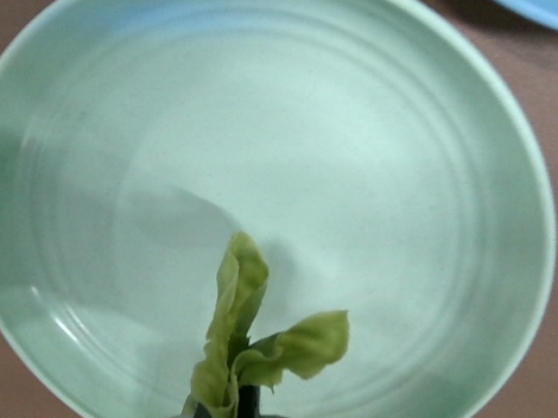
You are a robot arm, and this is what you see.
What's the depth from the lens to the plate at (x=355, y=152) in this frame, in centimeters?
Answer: ~15.3 centimeters
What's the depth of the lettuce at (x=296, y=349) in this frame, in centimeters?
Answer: ~13.8 centimeters
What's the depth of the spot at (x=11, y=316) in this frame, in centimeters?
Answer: ~17.5 centimeters
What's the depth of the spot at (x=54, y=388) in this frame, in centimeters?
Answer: ~18.4 centimeters
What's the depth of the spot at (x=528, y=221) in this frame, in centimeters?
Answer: ~14.0 centimeters
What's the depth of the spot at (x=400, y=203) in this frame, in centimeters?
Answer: ~15.5 centimeters
